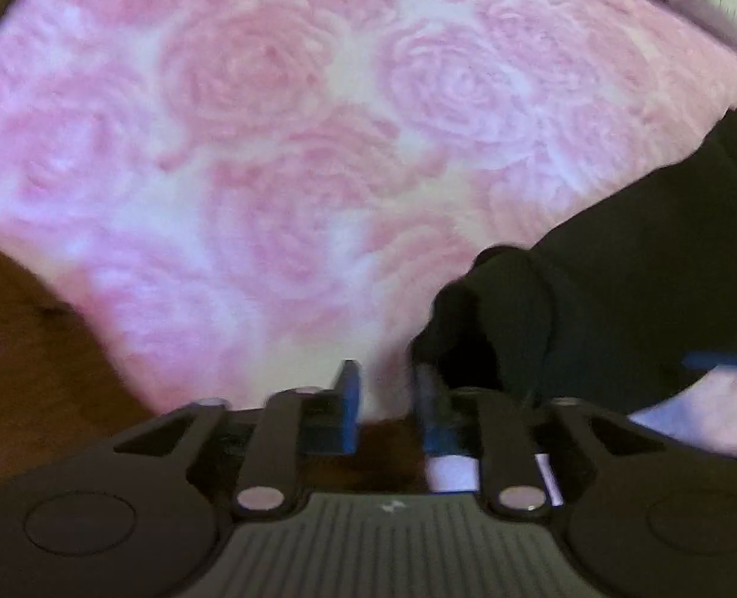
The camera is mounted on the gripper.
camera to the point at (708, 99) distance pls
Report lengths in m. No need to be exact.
0.34 m
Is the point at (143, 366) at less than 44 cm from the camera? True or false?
true
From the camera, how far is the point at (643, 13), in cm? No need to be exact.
37 cm
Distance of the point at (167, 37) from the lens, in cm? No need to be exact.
26 cm
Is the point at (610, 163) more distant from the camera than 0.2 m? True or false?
true
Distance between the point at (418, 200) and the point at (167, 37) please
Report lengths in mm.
222 mm
